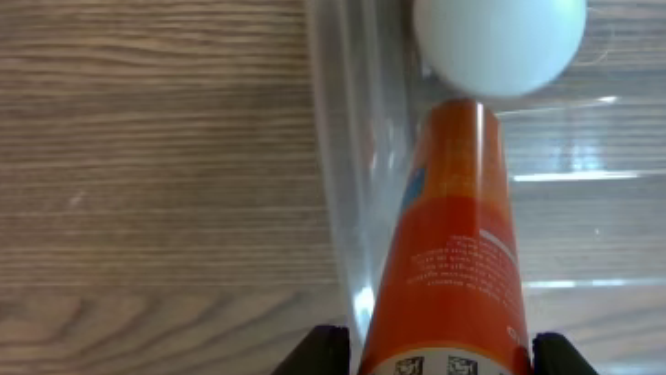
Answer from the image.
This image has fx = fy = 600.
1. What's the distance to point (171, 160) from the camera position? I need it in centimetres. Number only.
25
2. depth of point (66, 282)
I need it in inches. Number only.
11
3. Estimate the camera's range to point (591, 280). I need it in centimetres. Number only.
24
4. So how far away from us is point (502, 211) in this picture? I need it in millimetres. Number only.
121
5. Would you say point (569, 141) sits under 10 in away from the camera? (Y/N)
Y
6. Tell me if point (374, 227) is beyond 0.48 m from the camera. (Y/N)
N
